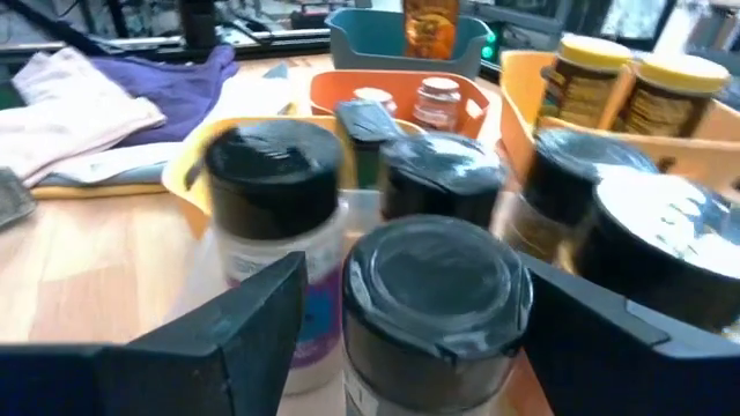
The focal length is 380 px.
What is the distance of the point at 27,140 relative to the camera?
0.300 m

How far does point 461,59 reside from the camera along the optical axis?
448mm

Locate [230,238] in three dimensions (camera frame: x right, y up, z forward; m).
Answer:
(-0.044, -0.009, 0.119)

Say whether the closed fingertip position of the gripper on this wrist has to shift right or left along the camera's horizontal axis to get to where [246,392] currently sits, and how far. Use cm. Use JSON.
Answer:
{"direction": "left", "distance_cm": 3.3}

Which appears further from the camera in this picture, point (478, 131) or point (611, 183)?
point (478, 131)

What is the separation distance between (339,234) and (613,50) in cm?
26.8

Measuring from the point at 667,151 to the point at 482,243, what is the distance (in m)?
0.210

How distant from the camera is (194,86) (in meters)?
0.399

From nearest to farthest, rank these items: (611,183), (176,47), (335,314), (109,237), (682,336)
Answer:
1. (682,336)
2. (611,183)
3. (335,314)
4. (109,237)
5. (176,47)

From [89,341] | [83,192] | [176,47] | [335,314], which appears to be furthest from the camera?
[176,47]

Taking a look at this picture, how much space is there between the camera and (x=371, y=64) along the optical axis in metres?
0.459

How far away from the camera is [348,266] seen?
0.085 meters

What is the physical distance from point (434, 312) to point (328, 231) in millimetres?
58

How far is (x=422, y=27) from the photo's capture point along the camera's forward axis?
481mm

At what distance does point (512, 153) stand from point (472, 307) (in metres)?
0.291

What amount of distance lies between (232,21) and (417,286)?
0.704 meters

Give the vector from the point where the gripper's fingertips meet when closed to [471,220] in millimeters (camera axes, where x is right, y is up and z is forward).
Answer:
(23, 15, 15)

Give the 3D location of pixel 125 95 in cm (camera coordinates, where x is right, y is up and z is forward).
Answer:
(-24.9, 11.6, 38.3)

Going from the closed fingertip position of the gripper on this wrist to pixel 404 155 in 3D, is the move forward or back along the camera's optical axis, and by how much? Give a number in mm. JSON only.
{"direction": "forward", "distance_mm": 23}

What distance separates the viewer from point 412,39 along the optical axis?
492 millimetres

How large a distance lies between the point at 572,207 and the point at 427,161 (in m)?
0.055

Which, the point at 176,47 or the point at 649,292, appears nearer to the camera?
the point at 649,292

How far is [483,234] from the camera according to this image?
90 millimetres

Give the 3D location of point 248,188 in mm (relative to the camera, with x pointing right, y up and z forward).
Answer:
(-34, 5, 106)

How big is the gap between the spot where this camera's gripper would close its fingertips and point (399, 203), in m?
0.028

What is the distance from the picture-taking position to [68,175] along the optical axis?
0.907 ft

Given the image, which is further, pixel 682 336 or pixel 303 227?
pixel 303 227
